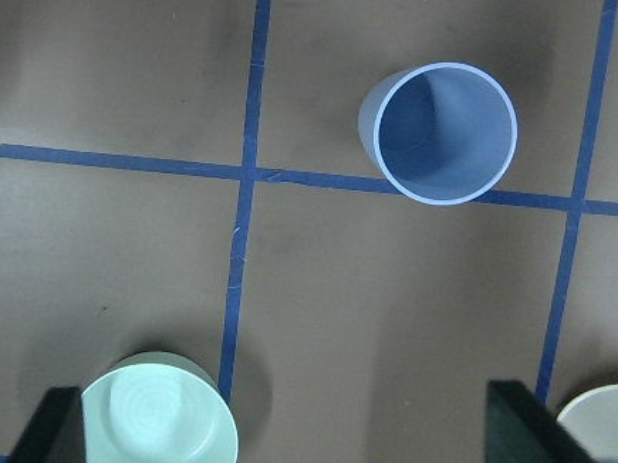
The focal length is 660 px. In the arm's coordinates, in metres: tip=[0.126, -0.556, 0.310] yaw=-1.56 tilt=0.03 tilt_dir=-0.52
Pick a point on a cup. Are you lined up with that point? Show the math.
Cup: pixel (438, 128)
Going straight down, the gripper lands at: (246, 208)
Error right in the picture ~ 0.133 m
Error up in the picture ~ 0.055 m
Picture right, in the arm's axes = (cos(yaw), sin(yaw)) = (cos(-1.56), sin(-1.56)) = (0.011, -1.000)
Picture up, in the arm's axes = (-sin(yaw), cos(yaw)) = (1.000, 0.011)
Move = error right * picture right + error up * picture up = 0.133 * (0.011, -1.000) + 0.055 * (1.000, 0.011) = (0.056, -0.132) m
Goal = tip + move = (0.126, -0.556) + (0.056, -0.132) = (0.182, -0.688) m
Length of the move = sqrt(0.056**2 + (-0.132)**2) = 0.143 m
Lined up (within 0.02 m)? 0.143 >= 0.02, so no
